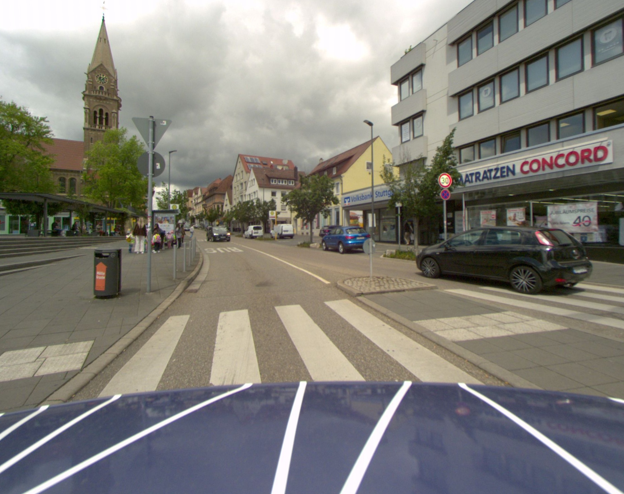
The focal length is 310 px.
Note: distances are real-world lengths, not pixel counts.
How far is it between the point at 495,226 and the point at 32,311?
58.1ft

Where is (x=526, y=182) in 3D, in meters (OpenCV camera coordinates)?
(9.49, -2.89, 13.90)

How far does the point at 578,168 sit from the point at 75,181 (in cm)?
7814

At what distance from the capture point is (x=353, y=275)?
34.0ft

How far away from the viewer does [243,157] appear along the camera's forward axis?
68588 millimetres

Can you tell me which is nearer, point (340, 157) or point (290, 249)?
point (290, 249)

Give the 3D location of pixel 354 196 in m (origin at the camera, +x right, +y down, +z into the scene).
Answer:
(3.59, -4.39, 26.58)

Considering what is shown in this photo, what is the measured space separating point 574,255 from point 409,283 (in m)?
3.76

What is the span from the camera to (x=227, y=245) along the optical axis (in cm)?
2641

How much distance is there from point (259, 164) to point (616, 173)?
63.3 metres

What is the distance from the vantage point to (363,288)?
7662 millimetres

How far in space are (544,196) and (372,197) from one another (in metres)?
12.1

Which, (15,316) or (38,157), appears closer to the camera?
(15,316)

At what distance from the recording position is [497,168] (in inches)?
594

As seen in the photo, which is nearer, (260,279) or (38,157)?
(260,279)

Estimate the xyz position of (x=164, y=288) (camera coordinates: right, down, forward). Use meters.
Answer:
(-3.80, 1.04, 7.89)

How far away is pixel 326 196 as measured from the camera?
22.9 m

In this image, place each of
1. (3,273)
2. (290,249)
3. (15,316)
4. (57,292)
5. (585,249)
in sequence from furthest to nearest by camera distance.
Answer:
(290,249), (3,273), (57,292), (585,249), (15,316)

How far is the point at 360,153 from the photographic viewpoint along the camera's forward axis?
39910 mm

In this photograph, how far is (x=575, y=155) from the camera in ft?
39.9

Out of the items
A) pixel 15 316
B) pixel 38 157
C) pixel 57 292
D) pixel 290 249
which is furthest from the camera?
pixel 38 157

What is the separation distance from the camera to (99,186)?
47915 millimetres

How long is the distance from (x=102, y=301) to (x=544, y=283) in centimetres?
885
